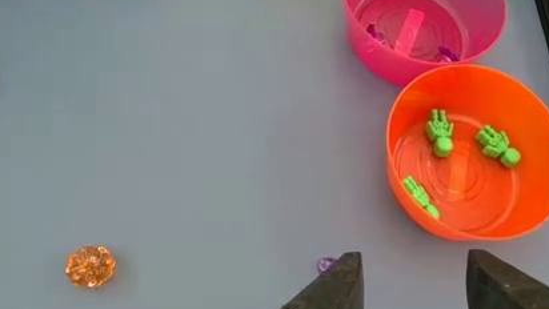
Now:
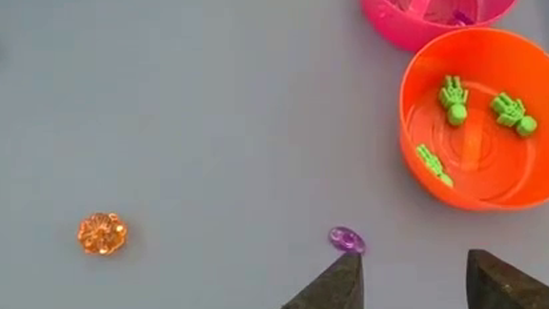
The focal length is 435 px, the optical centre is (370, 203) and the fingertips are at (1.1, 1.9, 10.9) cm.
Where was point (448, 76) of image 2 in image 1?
[434, 110]
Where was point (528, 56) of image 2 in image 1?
[511, 91]
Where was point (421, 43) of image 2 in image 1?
[408, 78]
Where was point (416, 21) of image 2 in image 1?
[402, 58]
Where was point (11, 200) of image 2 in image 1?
[1, 234]
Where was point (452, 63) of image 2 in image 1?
[438, 97]
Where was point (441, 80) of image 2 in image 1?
[428, 113]
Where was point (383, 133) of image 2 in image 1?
[371, 166]
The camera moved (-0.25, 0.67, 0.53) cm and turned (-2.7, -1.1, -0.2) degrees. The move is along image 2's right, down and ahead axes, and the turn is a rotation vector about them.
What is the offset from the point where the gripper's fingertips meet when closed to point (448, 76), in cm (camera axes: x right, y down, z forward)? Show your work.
In image 1: (434, 110)
Lens distortion: small, but the point shifts too little to triangulate reliably
Depth by eye ≈ 29.5 cm
Right of the camera = (x − centre x) × depth ÷ focal length = (448 − 370) × 29.5 ÷ 435 = 5.3 cm
Down from the camera = (y − centre y) × depth ÷ focal length = (76 − 203) × 29.5 ÷ 435 = -8.6 cm
Offset = (right, down, depth) − fingertips = (5.3, -8.6, 29.5) − (1.1, 1.9, 10.9) = (4.2, -10.5, 18.6) cm
Is that point where the fingertips would close? no
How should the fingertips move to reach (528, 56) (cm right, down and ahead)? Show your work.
In image 1: (511, 91)
Lens distortion: small
With the camera's turn undone = (511, 91) rotated by (2.7, 1.1, 0.2) degrees = (523, 69)
Shift in y = 69 − 56 = 13 px
Pixels from centre = 69 − 203 = -134 px
Depth = (focal length × move down − pixels from centre × move ahead) ÷ shift = (435 × 0.67 − (-134) × 0.53) ÷ 13 = (291.45 − (-71.02)) ÷ 13 = 362.47 ÷ 13 = 27.9 cm
Right of the camera = (x − centre x) × depth ÷ focal length = (528 − 370) × 27.9 ÷ 435 = 10.1 cm
Down from the camera = (y − centre y) × depth ÷ focal length = (56 − 203) × 27.9 ÷ 435 = -9.4 cm
Offset = (right, down, depth) − fingertips = (10.1, -9.4, 27.9) − (1.1, 1.9, 10.9) = (9.0, -11.3, 17.0) cm
Is that point where the fingertips would close? no
